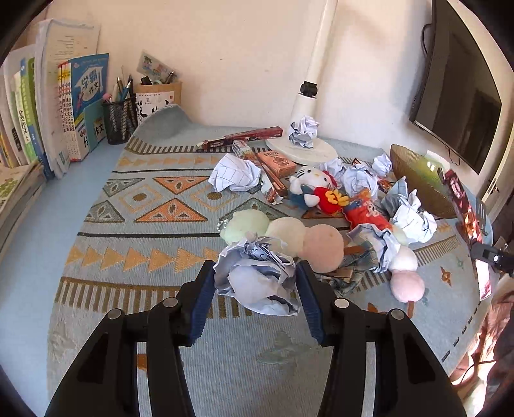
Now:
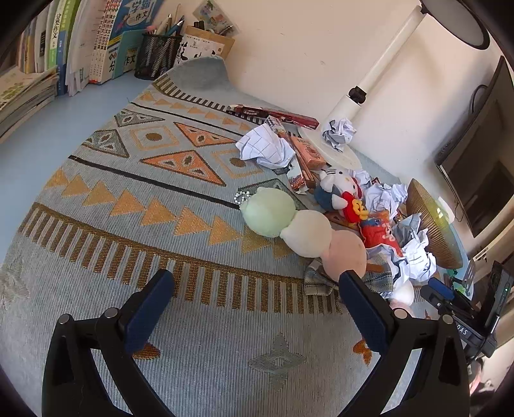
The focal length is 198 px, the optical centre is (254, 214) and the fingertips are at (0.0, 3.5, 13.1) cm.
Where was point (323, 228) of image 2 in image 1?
[294, 231]
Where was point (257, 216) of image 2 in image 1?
[233, 238]
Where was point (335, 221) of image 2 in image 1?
[316, 217]
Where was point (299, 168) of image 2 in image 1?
[269, 181]
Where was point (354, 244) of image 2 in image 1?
[325, 235]
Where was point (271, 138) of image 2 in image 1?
[236, 165]
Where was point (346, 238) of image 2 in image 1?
[318, 232]
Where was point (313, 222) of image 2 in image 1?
[283, 228]
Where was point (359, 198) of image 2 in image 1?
[335, 187]
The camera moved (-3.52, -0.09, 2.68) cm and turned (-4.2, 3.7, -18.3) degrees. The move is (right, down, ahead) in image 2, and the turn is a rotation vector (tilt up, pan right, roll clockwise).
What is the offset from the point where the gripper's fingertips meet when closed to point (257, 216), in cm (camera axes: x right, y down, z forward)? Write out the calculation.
In image 1: (233, 238)
Lens distortion: small
Corrected for the turn = (233, 238) rotated by (4.2, -3.7, 18.3) degrees = (216, 214)
Parallax in x = 216 - 257 = -41 px
Pixels from centre = 216 - 254 = -38 px
Depth = (focal length × move right - pixels from centre × move ahead) / parallax = (198 × (-3.52) - (-38) × 2.68) / (-41) = (-696.96 - (-101.84)) / (-41) = -595.12 / (-41) = 14.5 cm
Right of the camera = (x - centre x) × depth / focal length = (257 - 254) × 14.5 / 198 = 0.2 cm
Down from the camera = (y - centre y) × depth / focal length = (216 - 214) × 14.5 / 198 = 0.1 cm
From the fingertips = (right, down, depth) - fingertips = (0.2, 0.1, 14.5) - (0.0, 3.5, 13.1) = (0.2, -3.4, 1.4) cm
Between the fingers? no
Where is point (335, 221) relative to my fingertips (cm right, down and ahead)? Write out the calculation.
In image 1: (316, 217)
Lens distortion: too large to triangulate
Depth by eye ≈ 22.8 cm
Right of the camera ≈ 9.8 cm
Down from the camera ≈ 0.9 cm
From the fingertips = (right, down, depth) - fingertips = (9.8, 0.9, 22.8) - (0.0, 3.5, 13.1) = (9.8, -2.6, 9.7) cm
Between the fingers? no
